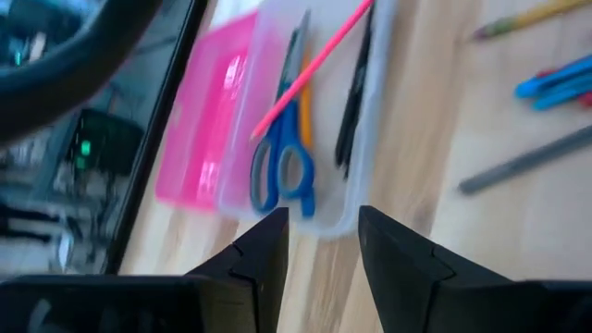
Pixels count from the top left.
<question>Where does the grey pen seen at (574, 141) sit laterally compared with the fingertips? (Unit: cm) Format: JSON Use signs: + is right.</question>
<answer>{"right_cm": 13}</answer>
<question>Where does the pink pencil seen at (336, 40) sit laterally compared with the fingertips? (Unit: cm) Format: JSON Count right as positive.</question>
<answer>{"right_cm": 2}</answer>
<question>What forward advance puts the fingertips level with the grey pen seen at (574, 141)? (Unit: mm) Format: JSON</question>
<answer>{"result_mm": 50}</answer>
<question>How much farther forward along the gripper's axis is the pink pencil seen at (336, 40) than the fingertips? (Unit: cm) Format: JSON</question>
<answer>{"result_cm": 18}</answer>
